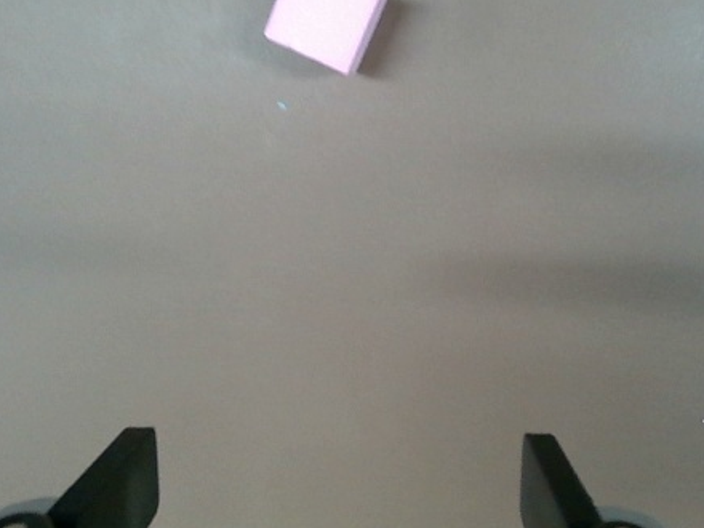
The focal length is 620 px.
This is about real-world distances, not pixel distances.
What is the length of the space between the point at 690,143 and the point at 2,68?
1.744 feet

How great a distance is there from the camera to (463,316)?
1.657 feet

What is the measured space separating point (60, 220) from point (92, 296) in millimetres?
69

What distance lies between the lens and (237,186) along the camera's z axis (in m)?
0.49

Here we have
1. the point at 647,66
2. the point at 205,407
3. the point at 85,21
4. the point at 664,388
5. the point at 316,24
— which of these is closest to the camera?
the point at 316,24

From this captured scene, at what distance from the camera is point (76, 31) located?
47.1 cm

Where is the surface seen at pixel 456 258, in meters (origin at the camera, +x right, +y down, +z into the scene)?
(0.084, -0.005, 0.492)

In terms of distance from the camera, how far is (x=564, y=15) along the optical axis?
17.01 inches

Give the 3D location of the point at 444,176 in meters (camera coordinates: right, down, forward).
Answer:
(0.071, -0.068, 0.474)

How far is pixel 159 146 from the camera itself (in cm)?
49.0

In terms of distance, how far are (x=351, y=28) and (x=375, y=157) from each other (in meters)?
0.11

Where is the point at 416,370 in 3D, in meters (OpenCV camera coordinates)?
(0.055, 0.088, 0.523)

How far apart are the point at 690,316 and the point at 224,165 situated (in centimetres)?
39.0

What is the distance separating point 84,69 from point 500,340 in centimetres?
39.2

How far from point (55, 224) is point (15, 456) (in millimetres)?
229

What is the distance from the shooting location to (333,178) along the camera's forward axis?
48.3cm

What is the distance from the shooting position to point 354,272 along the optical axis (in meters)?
0.50

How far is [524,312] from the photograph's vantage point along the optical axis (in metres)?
0.50

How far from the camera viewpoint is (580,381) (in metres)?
0.51

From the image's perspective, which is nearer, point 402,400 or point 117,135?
point 117,135

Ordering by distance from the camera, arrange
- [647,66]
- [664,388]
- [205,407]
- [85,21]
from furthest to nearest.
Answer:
[205,407] → [664,388] → [85,21] → [647,66]
